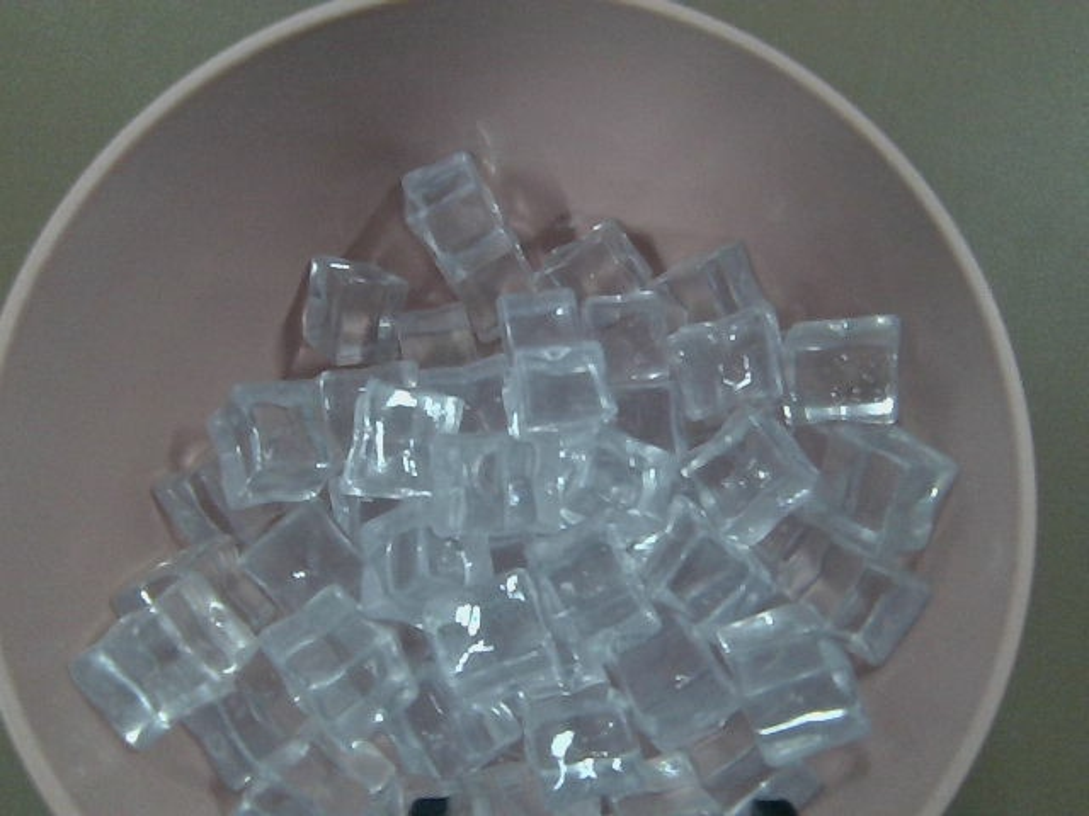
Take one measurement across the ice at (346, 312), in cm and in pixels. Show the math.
Actual size ≈ 2.1 cm
Endpoints: (306, 307), (388, 318)
Size in the image = √((388 - 306)² + (318 - 307)²) = 83 px
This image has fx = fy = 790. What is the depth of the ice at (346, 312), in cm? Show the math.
Depth = focal length × actual size / size in the image = 790 × 2.1 / 83 = 20.0 cm
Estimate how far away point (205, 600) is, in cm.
16.4
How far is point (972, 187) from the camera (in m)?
0.267
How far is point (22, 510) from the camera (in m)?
0.146
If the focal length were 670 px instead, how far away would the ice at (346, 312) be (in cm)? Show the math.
Depth = focal length × actual size / size in the image = 670 × 2.1 / 83 = 17.0 cm
